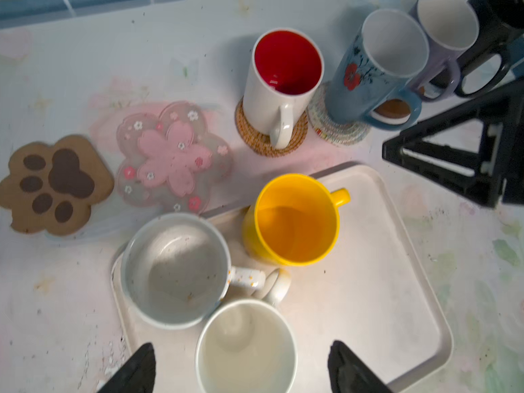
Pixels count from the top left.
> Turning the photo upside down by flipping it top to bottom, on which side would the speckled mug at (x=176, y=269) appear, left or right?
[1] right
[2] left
[2] left
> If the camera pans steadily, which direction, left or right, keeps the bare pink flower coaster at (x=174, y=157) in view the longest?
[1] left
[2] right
[1] left
